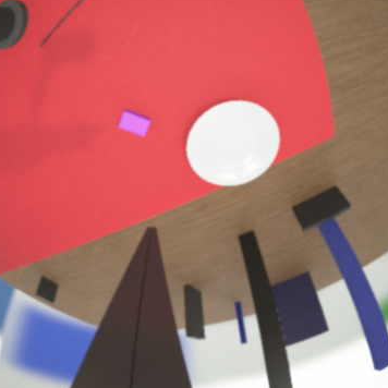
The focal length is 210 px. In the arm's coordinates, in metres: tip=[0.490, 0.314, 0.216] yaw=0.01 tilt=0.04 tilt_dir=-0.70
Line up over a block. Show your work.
Block: at (134, 122)
Going straight down, the gripper lands at: (165, 109)
Error right in the image ≈ -0.048 m
Error up in the image ≈ -0.015 m
Image right, in the arm's axes = (cos(yaw), sin(yaw)) = (cos(0.01), sin(0.01)) = (1.000, 0.010)
Image up, in the arm's axes = (-sin(yaw), cos(yaw)) = (-0.010, 1.000)
Move = error right * image right + error up * image up = -0.048 * (1.000, 0.010) + (-0.015) * (-0.010, 1.000) = (-0.048, -0.015) m
Goal = tip + move = (0.490, 0.314) + (-0.048, -0.015) = (0.442, 0.299) m
Distance to move = sqrt((-0.048)^2 + (-0.015)^2) = 0.050 m
Lined up to begin with (within 0.02 m)? 0.050 >= 0.02, so no
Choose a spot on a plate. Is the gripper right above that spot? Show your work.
Plate: at (232, 143)
Going straight down, the gripper lands at: (165, 109)
Error right in the image ≈ 0.115 m
Error up in the image ≈ -0.061 m
Image right, in the arm's axes = (cos(yaw), sin(yaw)) = (cos(0.01), sin(0.01)) = (1.000, 0.010)
Image up, in the arm's axes = (-sin(yaw), cos(yaw)) = (-0.010, 1.000)
Move = error right * image right + error up * image up = 0.115 * (1.000, 0.010) + (-0.061) * (-0.010, 1.000) = (0.116, -0.060) m
Goal = tip + move = (0.490, 0.314) + (0.116, -0.060) = (0.606, 0.254) m
Distance to move = sqrt(0.116^2 + (-0.060)^2) = 0.131 m
Lined up (within 0.02 m)? 0.131 >= 0.02, so no
